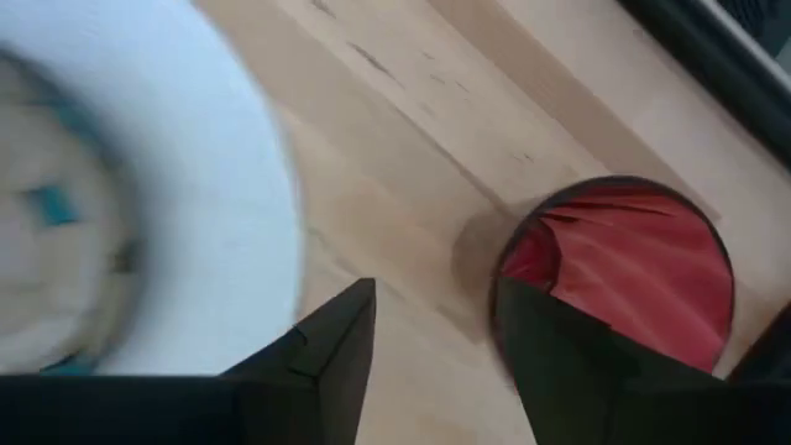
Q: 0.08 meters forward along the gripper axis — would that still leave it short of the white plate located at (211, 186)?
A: yes
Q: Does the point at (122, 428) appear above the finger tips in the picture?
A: No.
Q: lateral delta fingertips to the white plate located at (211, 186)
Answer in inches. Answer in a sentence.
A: The arm's lateral step to align the jaws with the white plate located at (211, 186) is 4.6 inches left.
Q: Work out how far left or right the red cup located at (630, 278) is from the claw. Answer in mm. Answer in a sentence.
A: Lining my fingers up with the red cup located at (630, 278) takes a sideways move of 138 millimeters right.
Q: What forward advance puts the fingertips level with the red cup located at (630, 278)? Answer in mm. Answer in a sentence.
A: The fingertips would come level with the red cup located at (630, 278) after a forward move of 131 millimeters.
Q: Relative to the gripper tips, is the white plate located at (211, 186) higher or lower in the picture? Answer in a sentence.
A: The white plate located at (211, 186) is higher in the picture.
